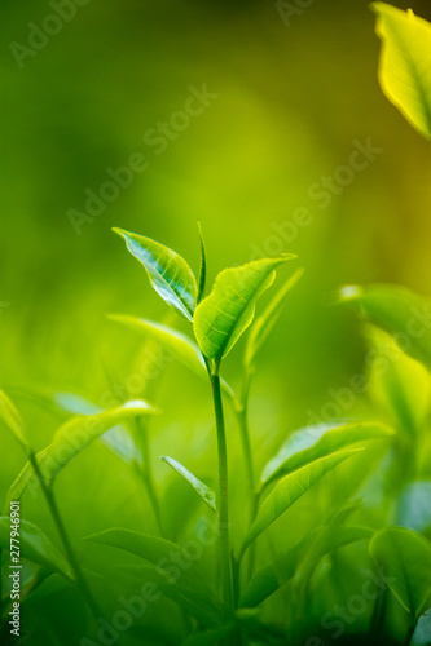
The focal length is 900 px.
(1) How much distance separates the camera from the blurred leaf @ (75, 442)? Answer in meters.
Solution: approx. 0.291 meters
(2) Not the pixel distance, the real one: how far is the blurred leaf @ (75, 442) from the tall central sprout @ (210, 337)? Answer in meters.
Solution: approx. 0.057 meters
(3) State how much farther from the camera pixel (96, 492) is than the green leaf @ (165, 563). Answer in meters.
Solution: approx. 0.125 meters
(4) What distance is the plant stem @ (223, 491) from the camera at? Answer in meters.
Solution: approx. 0.281 meters
